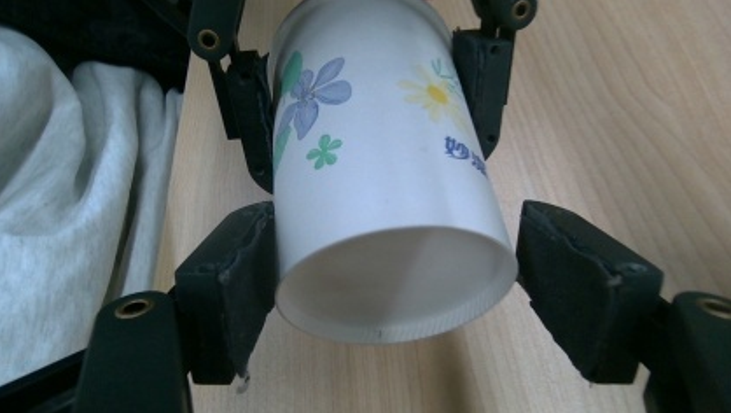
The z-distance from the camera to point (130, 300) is 6.5cm.
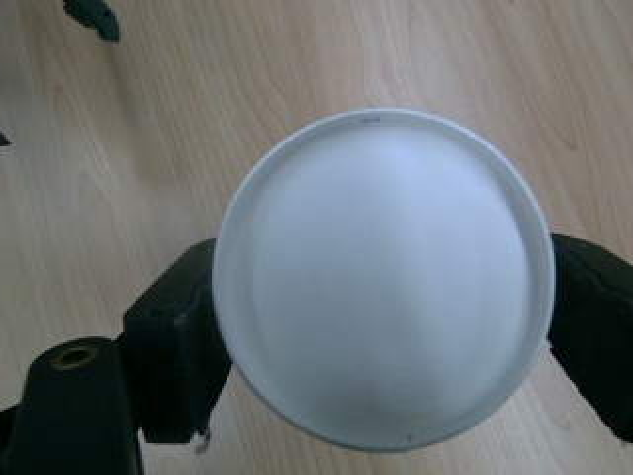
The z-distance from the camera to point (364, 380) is 7.5cm.
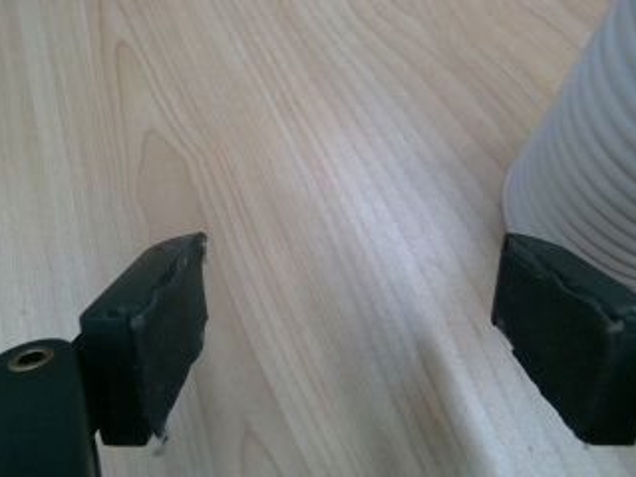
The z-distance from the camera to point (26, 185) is 17.9cm.
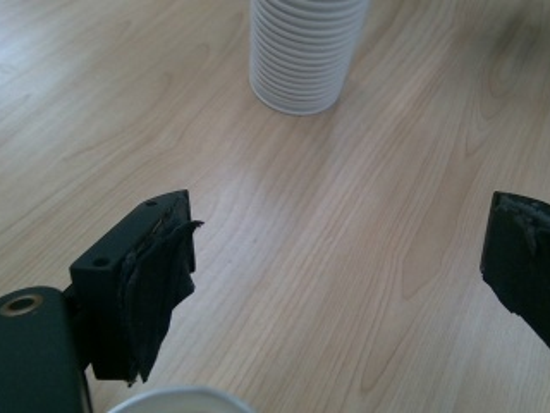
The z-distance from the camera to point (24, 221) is 22.5cm.
